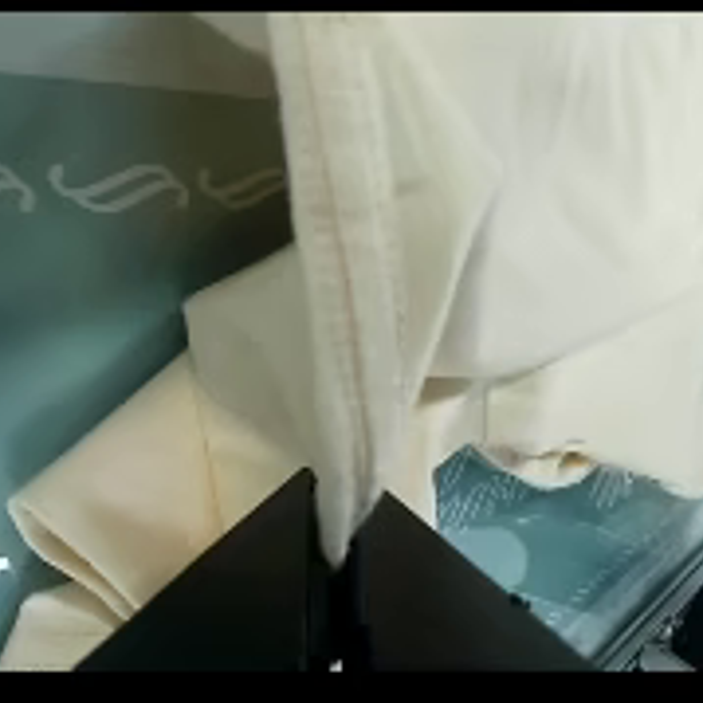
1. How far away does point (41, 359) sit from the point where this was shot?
It's 17cm away.
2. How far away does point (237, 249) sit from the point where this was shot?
It's 21cm away.
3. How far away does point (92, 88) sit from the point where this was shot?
It's 17cm away.
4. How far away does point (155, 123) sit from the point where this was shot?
It's 18cm away.
